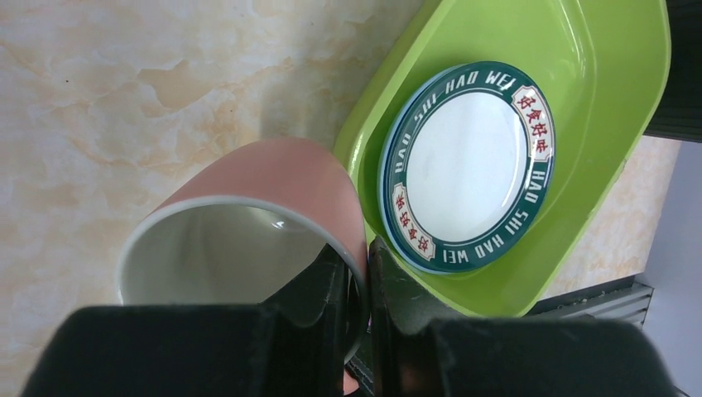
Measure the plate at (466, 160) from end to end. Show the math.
Actual size ≈ 19.6 cm
Opposite edges: (452, 272), (480, 62)
Size in pixels = √((480 − 452)² + (272 − 62)²) = 212 px
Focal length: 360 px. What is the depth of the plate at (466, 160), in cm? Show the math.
Distance from the camera = focal length × actual size ÷ size in pixels = 360 × 19.6 ÷ 212 = 33.3 cm
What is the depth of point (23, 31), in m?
0.193
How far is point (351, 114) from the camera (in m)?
0.282
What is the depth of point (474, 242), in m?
0.371
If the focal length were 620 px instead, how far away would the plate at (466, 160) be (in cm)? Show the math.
Distance from the camera = focal length × actual size ÷ size in pixels = 620 × 19.6 ÷ 212 = 57.3 cm
